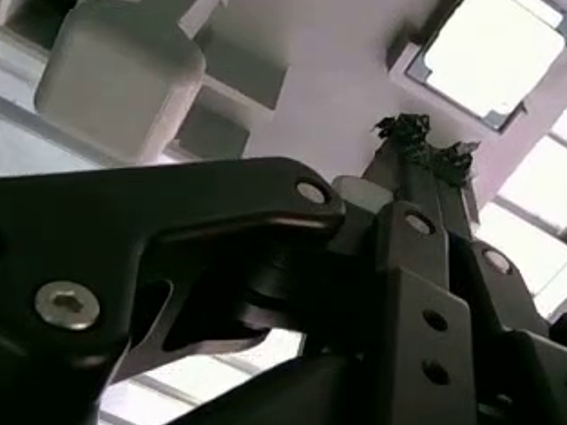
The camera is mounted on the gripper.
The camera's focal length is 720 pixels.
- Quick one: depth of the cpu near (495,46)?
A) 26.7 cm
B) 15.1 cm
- A
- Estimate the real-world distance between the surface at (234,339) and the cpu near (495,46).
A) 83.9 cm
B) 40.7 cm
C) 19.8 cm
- C
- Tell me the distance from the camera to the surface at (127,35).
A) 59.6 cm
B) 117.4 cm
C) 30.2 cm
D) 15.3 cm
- D
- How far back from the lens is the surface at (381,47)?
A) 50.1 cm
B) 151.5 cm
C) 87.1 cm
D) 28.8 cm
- D
